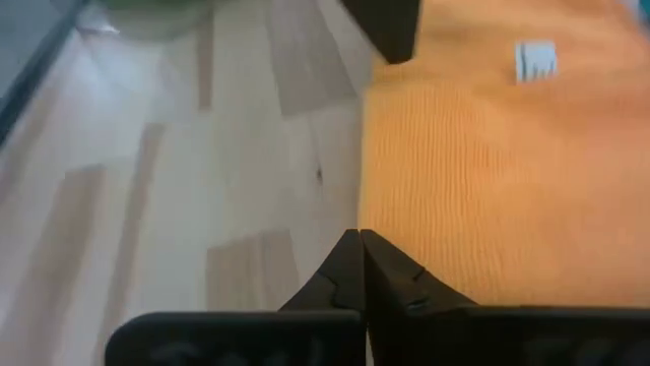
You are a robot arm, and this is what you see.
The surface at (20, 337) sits 13.2 centimeters from the camera.
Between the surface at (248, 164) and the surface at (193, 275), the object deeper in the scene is the surface at (248, 164).
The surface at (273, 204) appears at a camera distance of 15.5 centimeters.
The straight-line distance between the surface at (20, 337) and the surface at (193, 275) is 7.1 centimeters.
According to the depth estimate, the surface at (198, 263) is 14.1 centimeters from the camera.
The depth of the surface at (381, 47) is 14.9 centimeters.
